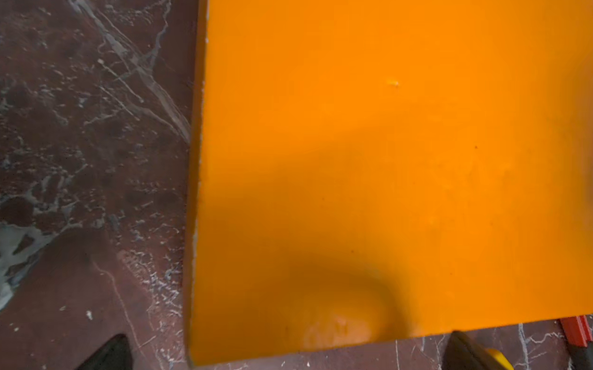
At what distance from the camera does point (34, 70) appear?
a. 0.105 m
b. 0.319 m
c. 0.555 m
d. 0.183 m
d. 0.183 m
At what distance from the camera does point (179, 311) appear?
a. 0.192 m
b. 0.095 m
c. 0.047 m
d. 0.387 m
a. 0.192 m
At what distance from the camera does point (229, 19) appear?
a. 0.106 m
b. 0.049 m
a. 0.106 m
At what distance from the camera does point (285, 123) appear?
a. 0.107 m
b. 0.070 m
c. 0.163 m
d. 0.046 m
a. 0.107 m
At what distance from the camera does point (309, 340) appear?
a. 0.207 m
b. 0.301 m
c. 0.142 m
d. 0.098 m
d. 0.098 m
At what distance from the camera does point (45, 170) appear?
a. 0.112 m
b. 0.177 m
b. 0.177 m
